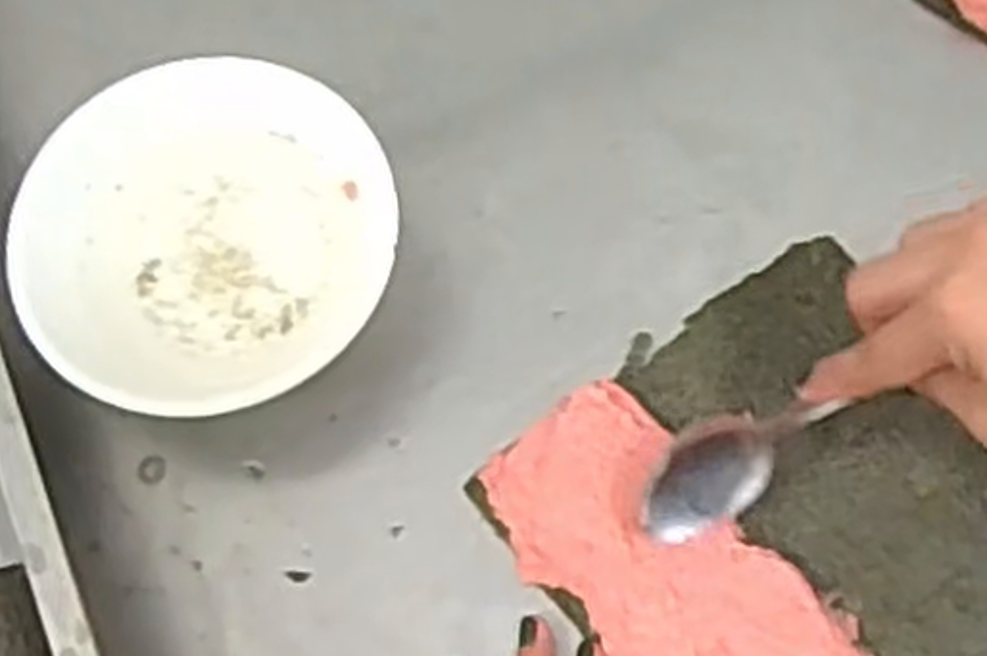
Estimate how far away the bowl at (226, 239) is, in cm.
53.7
